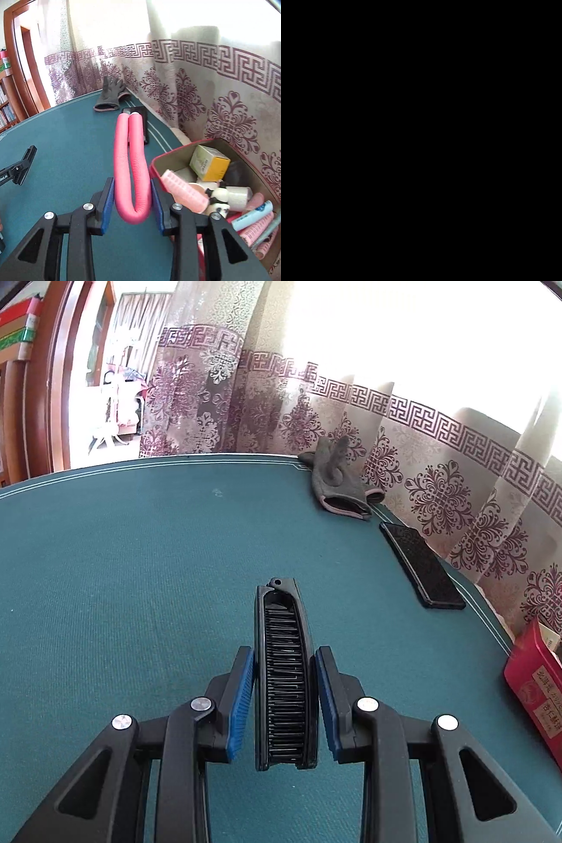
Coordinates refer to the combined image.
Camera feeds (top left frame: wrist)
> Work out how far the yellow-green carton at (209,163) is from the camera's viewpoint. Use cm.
18.4 centimetres
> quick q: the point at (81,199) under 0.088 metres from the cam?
No
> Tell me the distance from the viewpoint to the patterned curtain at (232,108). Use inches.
7.1 inches
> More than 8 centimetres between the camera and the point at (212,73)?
Yes
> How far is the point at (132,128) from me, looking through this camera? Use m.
0.141 metres
